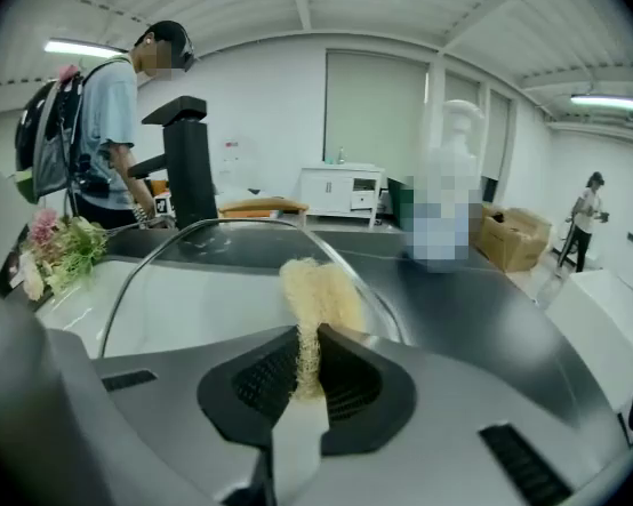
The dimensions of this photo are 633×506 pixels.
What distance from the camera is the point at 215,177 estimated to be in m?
2.250

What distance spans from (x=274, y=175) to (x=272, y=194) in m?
0.304

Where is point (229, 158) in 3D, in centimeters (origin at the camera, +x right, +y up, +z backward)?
(-124.6, 132.5, -207.1)

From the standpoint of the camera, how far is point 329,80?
5.742 ft

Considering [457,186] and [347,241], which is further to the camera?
[347,241]

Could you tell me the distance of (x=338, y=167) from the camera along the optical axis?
6.135 ft

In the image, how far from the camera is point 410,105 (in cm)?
181.8

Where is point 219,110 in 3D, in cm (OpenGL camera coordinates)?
(-148.8, 214.6, -191.2)

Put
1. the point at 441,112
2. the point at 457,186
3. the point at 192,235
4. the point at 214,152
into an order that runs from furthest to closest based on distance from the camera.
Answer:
the point at 214,152 > the point at 441,112 > the point at 192,235 > the point at 457,186

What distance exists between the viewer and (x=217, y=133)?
6.853 feet

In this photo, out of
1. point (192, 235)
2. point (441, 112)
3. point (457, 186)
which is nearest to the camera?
point (457, 186)

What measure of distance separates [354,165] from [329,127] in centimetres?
67.3

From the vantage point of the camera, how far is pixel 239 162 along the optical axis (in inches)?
85.60

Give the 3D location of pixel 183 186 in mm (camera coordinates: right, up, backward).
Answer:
(-151, 73, -158)

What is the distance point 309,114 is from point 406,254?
2621 millimetres

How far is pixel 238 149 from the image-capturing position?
208.4 centimetres

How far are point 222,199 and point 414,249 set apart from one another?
2.475 m

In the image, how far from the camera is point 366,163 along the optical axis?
7.618 feet

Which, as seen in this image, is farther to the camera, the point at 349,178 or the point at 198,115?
the point at 349,178

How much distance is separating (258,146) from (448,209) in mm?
2749

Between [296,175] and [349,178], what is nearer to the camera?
[349,178]

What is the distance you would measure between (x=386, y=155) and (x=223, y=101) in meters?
2.648

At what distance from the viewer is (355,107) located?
193.7cm
